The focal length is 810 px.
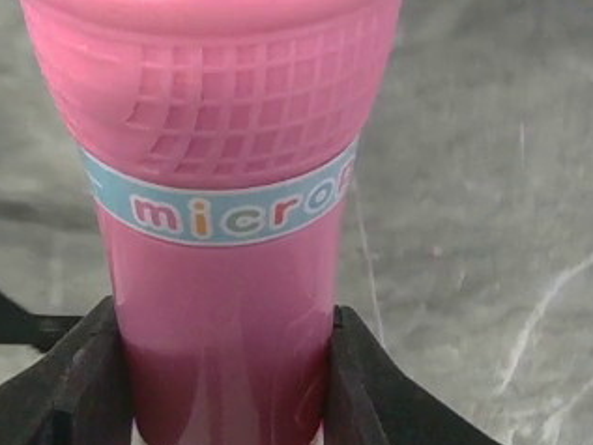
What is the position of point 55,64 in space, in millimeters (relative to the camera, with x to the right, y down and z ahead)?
(-26, -17, 86)

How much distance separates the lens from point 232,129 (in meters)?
0.087

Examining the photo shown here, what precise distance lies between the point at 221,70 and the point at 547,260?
176 millimetres

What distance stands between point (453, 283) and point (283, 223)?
0.148 meters

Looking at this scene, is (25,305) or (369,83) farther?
(25,305)

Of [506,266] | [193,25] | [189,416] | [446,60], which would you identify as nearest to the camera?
[193,25]

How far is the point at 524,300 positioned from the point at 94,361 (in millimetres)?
165

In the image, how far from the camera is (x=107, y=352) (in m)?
0.113

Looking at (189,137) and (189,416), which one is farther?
(189,416)

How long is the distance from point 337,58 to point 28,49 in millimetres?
145

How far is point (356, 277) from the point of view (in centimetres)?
23.9

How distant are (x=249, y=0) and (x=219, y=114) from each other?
0.044ft

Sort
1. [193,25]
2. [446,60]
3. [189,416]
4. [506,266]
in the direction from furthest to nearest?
[506,266] → [446,60] → [189,416] → [193,25]

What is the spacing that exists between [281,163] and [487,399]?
0.614ft

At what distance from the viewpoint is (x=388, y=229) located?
0.232 meters

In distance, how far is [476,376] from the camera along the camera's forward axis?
0.255 meters

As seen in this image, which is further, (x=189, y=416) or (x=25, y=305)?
(x=25, y=305)

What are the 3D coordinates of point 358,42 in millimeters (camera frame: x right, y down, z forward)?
(6, -19, 87)

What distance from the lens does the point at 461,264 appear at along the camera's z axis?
0.237 metres

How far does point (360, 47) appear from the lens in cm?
8.8

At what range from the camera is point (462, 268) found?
23.7 cm

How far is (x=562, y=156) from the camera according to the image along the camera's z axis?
0.222 meters

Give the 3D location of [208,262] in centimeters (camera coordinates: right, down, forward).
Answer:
(-1.1, 0.5, 10.2)
